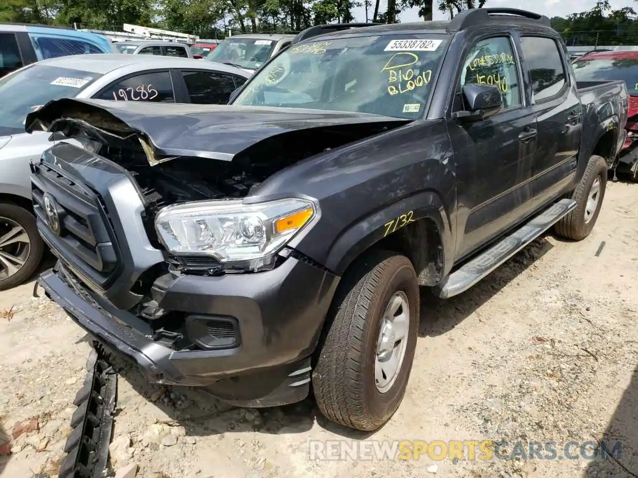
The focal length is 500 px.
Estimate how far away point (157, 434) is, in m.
2.516
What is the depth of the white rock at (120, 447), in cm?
240.8
